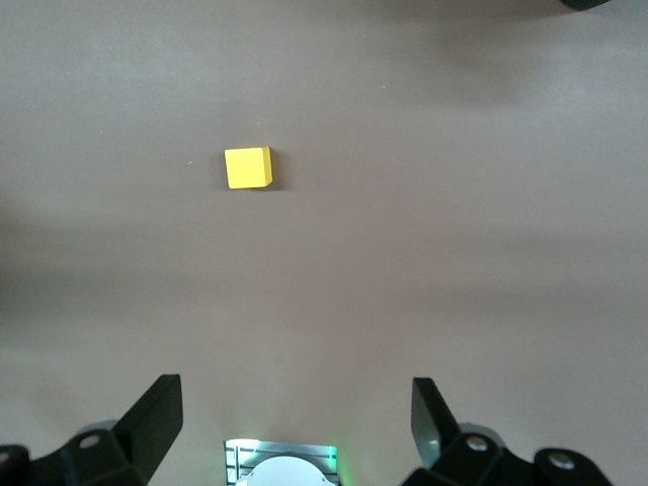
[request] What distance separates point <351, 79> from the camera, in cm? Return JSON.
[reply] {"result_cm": 51}
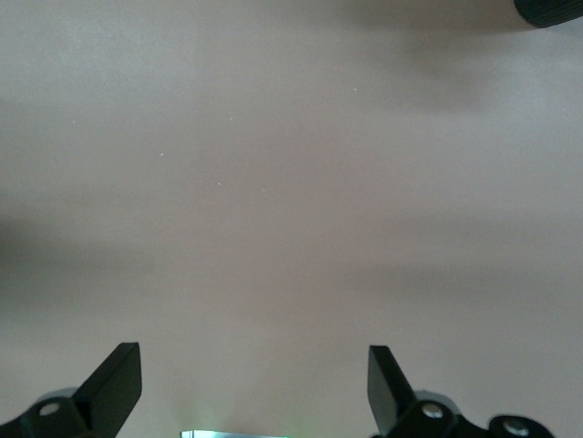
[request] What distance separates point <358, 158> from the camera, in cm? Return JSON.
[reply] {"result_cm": 55}
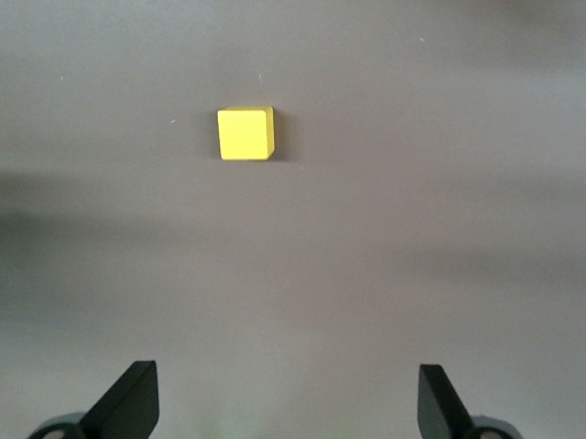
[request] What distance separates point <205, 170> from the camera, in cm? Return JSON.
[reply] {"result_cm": 52}
